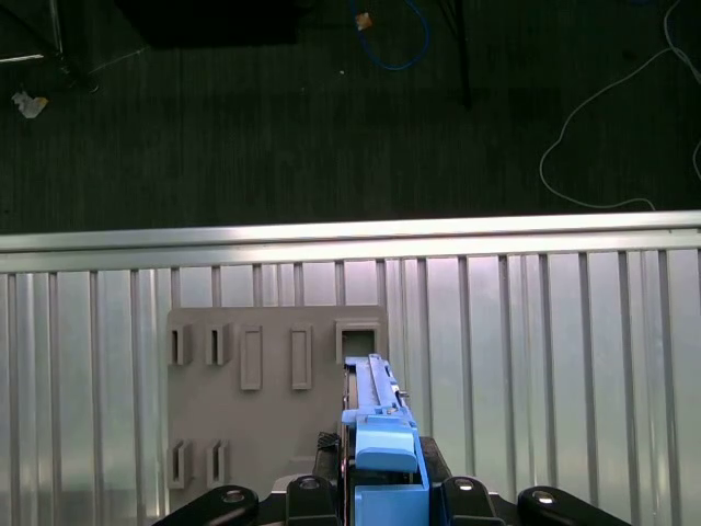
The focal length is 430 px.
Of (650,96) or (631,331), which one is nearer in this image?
(631,331)

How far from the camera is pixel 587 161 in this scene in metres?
1.253

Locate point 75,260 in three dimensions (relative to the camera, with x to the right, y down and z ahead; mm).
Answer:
(-266, -8, 414)

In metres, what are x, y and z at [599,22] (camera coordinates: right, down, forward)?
(0.736, -0.728, 1.267)

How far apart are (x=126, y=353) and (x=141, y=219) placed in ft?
2.995

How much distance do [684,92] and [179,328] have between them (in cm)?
155.2

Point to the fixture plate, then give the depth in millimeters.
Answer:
(274, 395), 402 millimeters

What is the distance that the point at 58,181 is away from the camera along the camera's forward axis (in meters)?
1.213

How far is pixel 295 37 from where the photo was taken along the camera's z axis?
1.235 metres

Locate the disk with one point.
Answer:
(378, 399)

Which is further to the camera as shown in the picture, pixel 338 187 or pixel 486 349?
pixel 338 187

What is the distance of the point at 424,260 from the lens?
42.2cm

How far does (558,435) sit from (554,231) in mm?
199

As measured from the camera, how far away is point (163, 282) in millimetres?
415

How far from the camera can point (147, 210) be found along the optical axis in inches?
47.91

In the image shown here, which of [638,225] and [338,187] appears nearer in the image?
[638,225]

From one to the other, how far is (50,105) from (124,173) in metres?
0.284

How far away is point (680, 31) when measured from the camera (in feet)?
4.177

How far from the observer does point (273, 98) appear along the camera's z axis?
1230 mm
